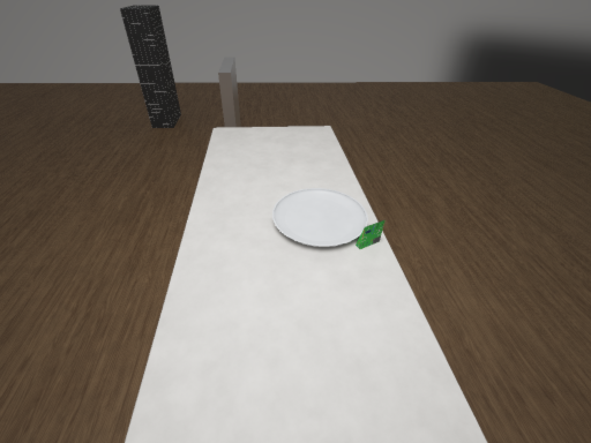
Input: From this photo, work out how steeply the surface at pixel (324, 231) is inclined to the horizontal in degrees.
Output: roughly 0 degrees
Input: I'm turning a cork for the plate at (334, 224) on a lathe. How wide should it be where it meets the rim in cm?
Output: roughly 25 cm
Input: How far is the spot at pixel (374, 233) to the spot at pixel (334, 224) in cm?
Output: roughly 12 cm
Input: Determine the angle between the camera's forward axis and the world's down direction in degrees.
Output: roughly 52 degrees
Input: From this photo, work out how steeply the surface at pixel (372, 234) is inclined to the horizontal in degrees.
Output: roughly 90 degrees
